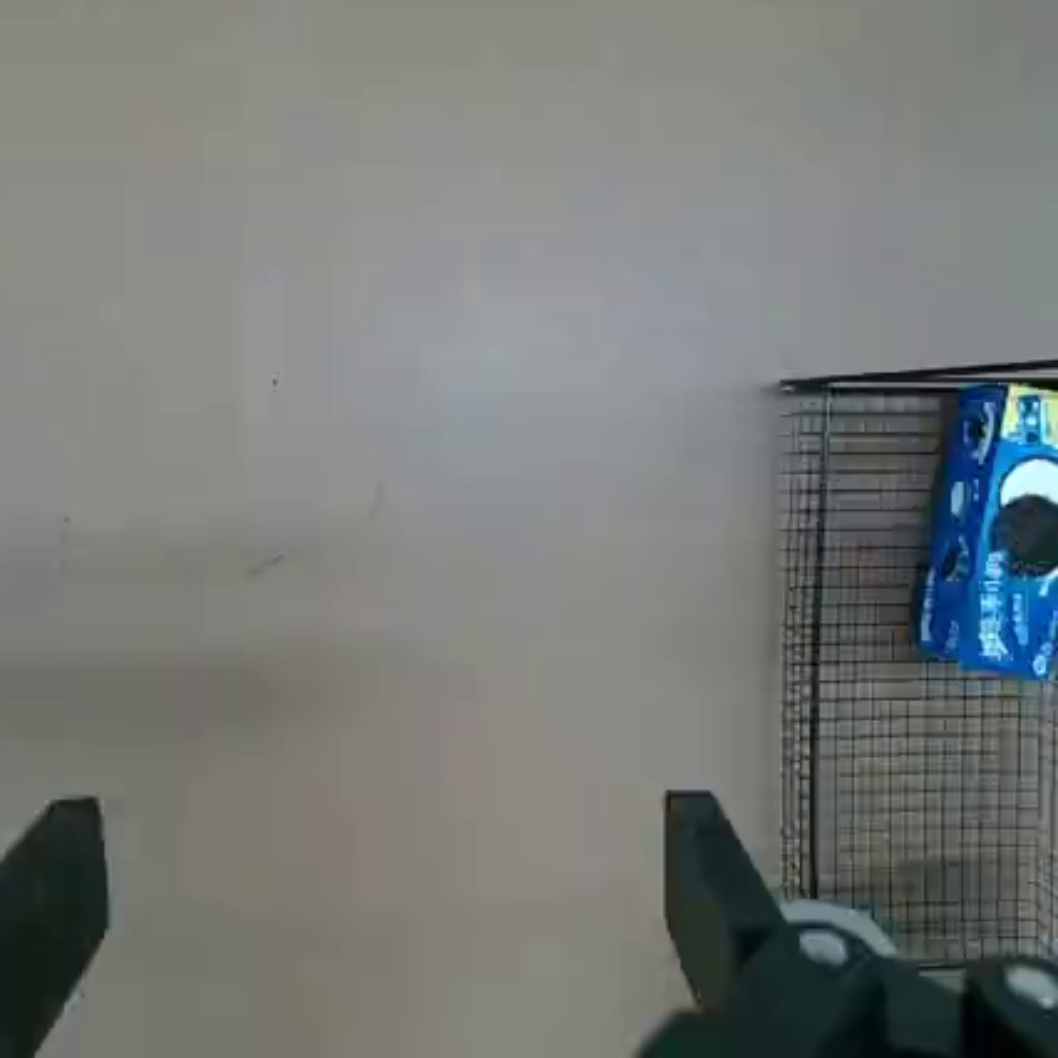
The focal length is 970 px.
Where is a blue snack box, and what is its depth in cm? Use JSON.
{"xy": [1014, 480], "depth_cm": 57.1}
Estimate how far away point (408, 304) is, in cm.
60.6
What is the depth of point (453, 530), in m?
0.614
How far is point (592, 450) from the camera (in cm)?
61.8
